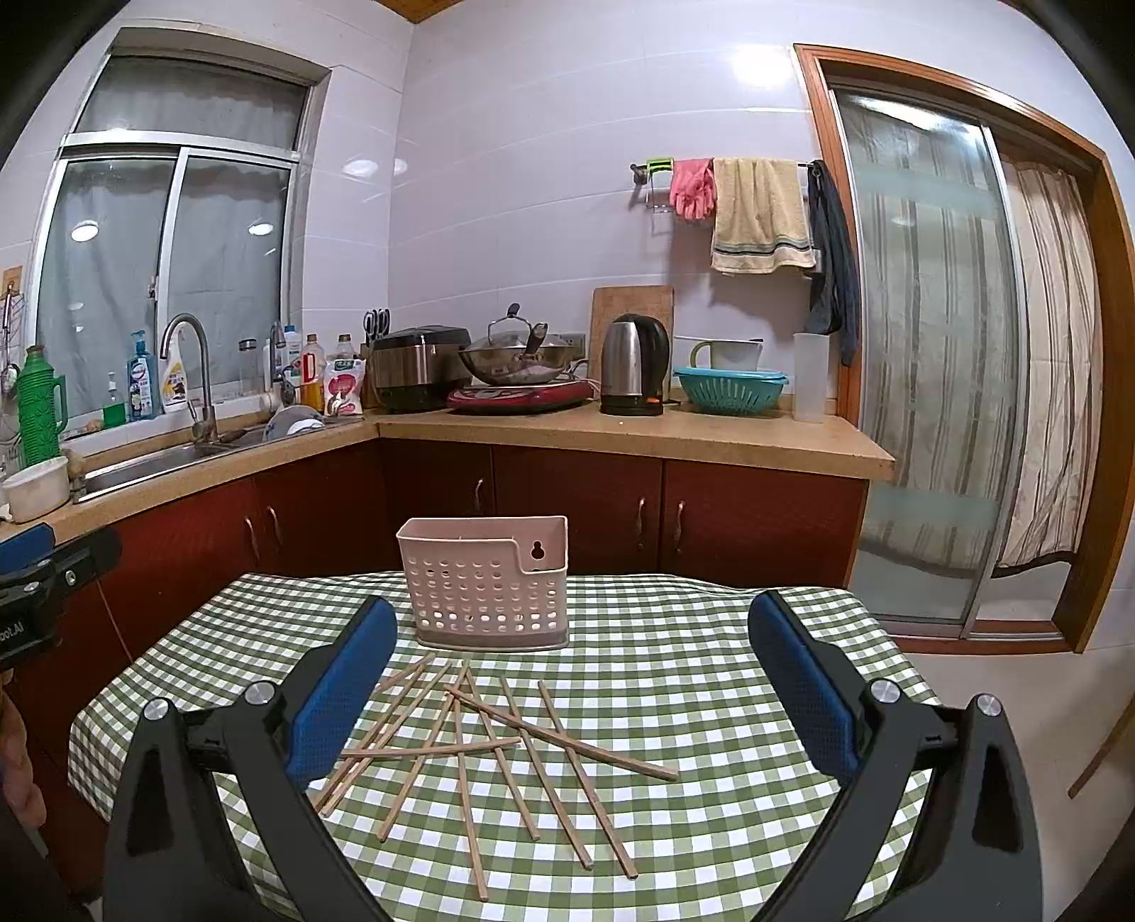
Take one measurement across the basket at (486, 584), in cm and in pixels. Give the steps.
Actual size ≈ 15.9 cm
Edges: (482, 517), (484, 650)
Size in the image = √((484 − 482)² + (650 − 517)²) = 133 px
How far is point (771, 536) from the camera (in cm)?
71.9
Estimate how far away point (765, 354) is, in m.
1.141
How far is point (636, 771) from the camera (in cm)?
30.9
